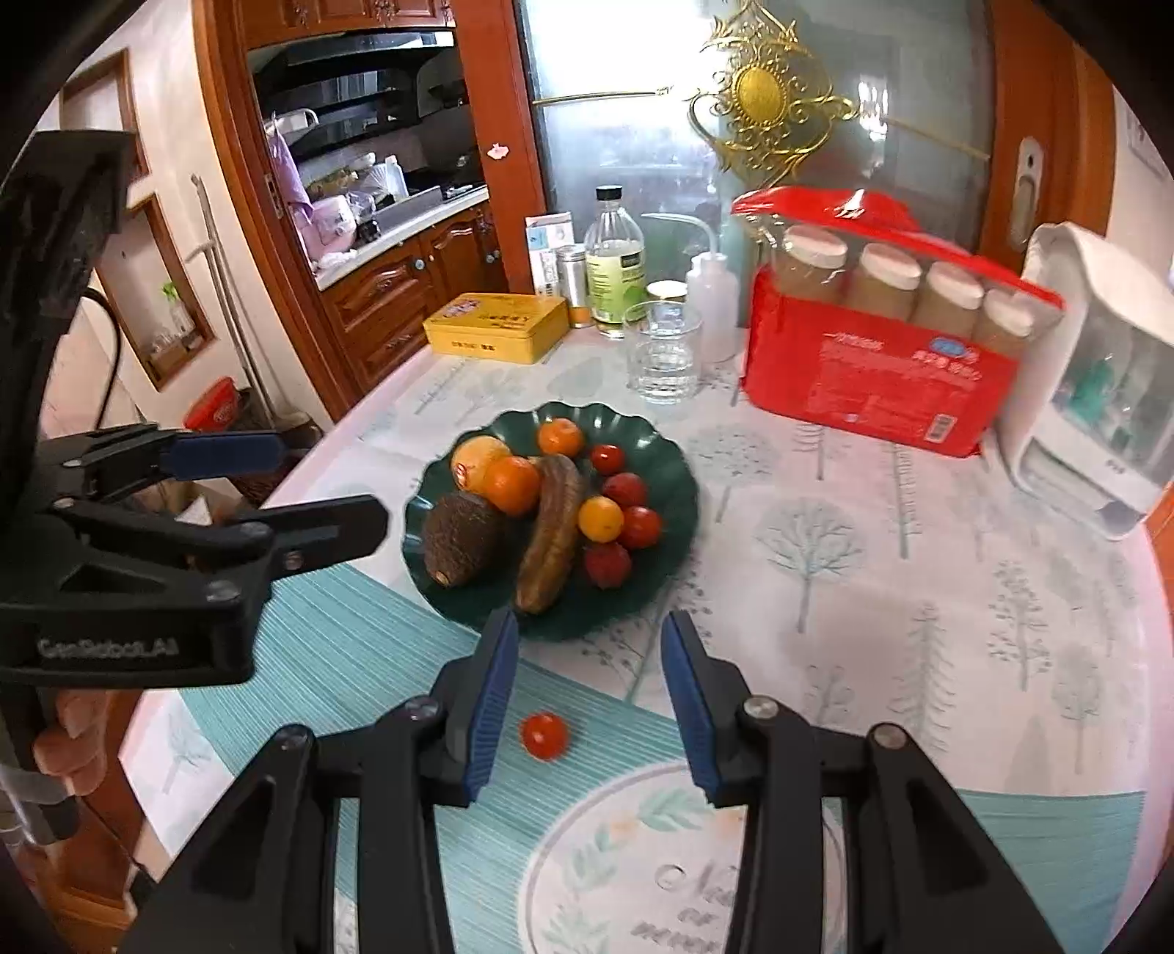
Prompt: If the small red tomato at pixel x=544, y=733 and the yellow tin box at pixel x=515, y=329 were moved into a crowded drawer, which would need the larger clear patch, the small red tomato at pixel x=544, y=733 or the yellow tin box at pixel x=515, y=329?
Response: the yellow tin box

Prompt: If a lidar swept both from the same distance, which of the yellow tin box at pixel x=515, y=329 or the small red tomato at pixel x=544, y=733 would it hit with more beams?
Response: the yellow tin box

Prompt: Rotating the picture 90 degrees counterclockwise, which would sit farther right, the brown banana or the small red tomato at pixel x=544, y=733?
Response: the small red tomato

